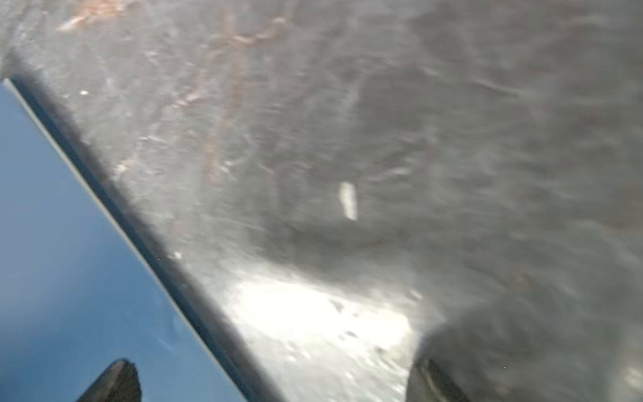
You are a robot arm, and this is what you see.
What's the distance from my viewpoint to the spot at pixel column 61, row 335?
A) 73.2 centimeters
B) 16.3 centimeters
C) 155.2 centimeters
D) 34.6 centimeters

B)

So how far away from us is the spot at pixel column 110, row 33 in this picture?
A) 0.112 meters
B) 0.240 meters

A)

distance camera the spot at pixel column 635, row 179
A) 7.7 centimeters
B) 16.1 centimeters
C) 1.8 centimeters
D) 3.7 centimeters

A)

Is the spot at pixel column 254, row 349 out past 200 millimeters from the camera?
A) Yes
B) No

B)

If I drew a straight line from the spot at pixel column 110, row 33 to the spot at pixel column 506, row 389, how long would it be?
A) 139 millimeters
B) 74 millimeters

A)

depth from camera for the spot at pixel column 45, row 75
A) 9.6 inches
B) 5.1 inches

B)

